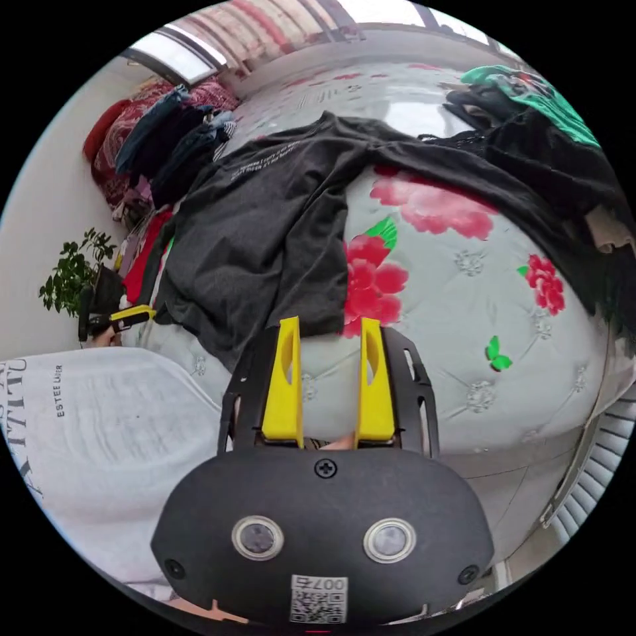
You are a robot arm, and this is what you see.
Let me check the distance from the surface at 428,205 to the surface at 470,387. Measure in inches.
7.9
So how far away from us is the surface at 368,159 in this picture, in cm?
20.0
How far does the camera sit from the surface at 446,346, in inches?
5.7
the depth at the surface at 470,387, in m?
0.129
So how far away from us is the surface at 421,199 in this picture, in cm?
17.5
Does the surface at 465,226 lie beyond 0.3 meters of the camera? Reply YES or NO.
NO
